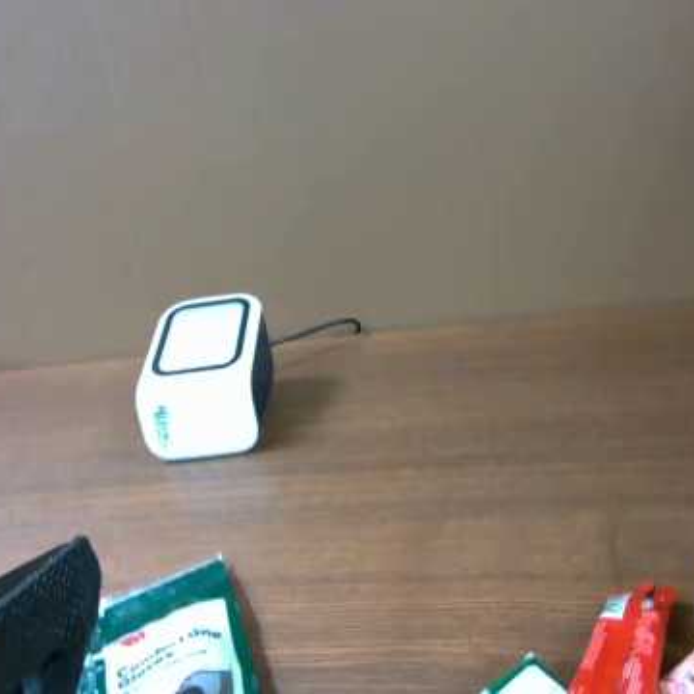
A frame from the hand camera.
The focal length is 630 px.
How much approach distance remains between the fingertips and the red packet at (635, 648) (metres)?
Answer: Estimated 0.107 metres.
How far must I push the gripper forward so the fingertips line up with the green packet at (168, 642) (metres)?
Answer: Approx. 0.136 metres.
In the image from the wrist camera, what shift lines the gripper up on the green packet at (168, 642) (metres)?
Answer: Shift it 0.110 metres left and 0.178 metres down.
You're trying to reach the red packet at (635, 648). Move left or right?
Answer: I'd say right.
